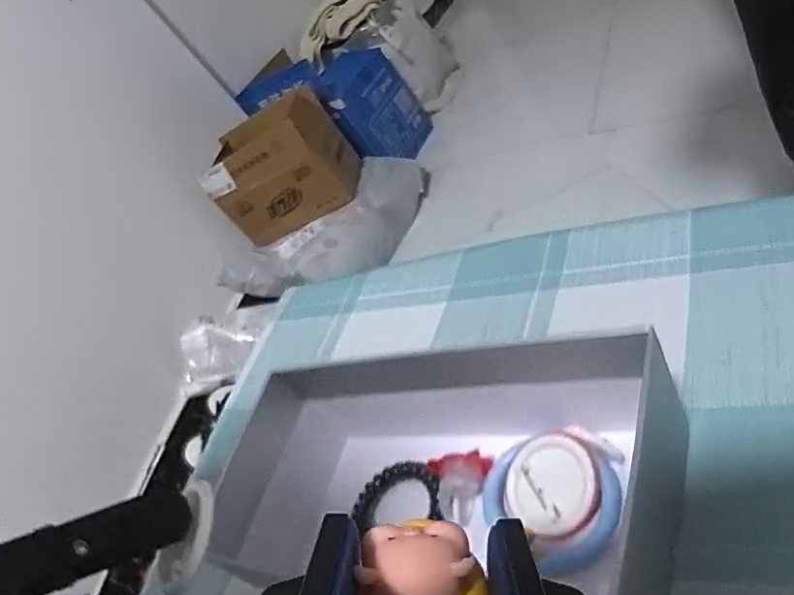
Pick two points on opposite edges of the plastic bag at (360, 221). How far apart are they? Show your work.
Physical span ≈ 43.9 cm
Edge pixels: (260, 295), (425, 174)
Span in the image = √((425 − 260)² + (295 − 174)²) = 205 px
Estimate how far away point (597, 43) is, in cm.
132.8
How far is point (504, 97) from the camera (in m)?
1.375
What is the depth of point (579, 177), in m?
1.045
